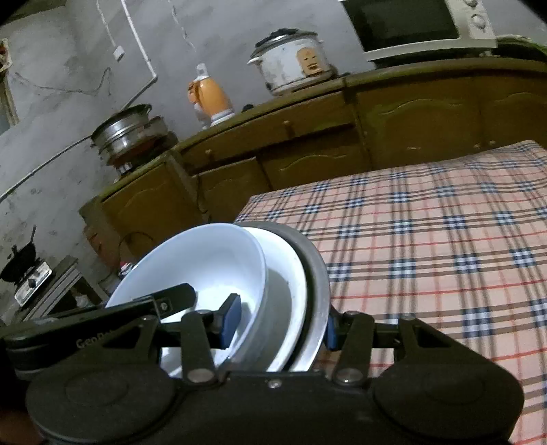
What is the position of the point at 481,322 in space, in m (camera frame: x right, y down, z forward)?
(0.240, 0.095, 0.212)

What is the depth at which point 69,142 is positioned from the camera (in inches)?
57.78

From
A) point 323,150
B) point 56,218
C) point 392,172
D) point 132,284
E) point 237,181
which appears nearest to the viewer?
point 132,284

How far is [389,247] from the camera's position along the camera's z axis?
1.259ft

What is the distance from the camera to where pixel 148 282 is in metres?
0.17

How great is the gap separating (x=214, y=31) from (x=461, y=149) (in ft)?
4.37

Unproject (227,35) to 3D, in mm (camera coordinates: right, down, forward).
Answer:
(-253, -1096, 1025)

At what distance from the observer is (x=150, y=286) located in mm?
171

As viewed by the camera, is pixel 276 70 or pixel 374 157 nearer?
pixel 374 157

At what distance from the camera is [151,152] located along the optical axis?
42.95 inches

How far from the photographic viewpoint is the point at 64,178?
1.46 metres

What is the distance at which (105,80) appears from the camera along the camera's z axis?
1.45 meters

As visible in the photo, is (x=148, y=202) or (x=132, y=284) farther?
(x=148, y=202)

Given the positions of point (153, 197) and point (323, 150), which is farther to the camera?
point (153, 197)

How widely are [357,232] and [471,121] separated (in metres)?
0.53

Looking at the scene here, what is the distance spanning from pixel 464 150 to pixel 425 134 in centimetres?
13.6

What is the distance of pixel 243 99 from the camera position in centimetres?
126.0

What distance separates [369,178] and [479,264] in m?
0.37

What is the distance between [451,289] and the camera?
0.885 feet

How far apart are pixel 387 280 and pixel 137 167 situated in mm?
1140

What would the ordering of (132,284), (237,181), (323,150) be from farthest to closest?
(237,181) → (323,150) → (132,284)

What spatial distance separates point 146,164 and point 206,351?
116.5 cm

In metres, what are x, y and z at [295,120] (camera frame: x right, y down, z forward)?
(0.063, -0.374, 0.732)
